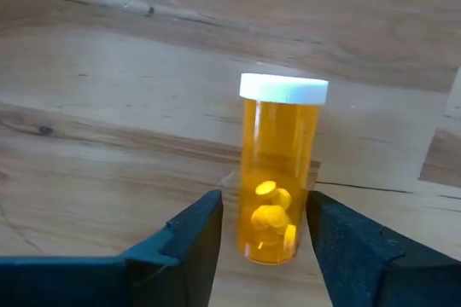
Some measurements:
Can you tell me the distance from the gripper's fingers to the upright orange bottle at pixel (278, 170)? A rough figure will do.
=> approx 2 cm
